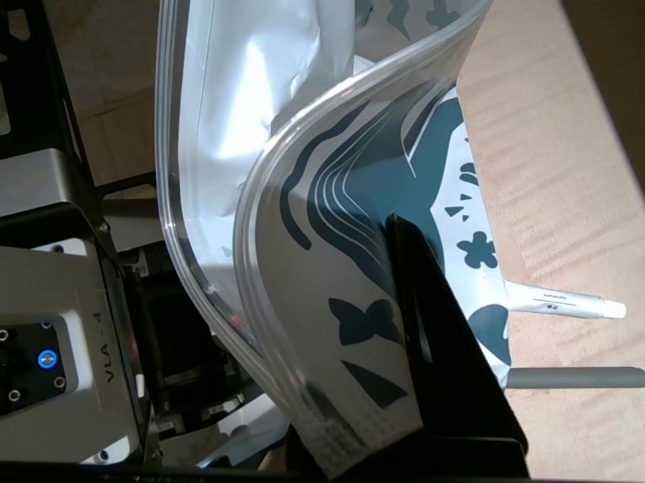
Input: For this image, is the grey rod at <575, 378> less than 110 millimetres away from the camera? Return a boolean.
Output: False
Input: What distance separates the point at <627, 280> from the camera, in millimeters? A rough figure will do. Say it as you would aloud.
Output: Two hundred thirty-six millimetres
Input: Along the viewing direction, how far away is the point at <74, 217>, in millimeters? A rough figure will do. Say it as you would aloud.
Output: Four hundred three millimetres
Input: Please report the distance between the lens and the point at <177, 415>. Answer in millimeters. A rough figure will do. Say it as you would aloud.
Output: Seven hundred ninety-one millimetres
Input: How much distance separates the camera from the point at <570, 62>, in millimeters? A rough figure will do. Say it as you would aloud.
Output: Two hundred fifty-three millimetres
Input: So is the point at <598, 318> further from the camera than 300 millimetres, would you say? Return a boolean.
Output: False
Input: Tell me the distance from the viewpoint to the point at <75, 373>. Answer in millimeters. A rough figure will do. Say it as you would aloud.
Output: Three hundred fifty millimetres
